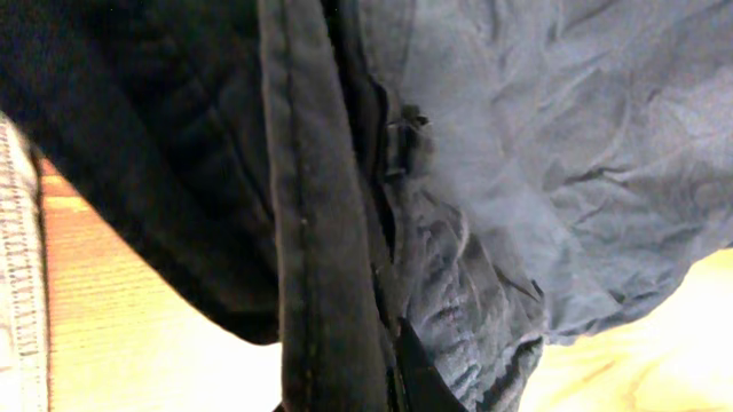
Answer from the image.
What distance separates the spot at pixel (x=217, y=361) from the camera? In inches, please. 9.4
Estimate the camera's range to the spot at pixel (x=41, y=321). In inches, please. 8.2
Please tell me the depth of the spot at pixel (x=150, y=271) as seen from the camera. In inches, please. 8.8
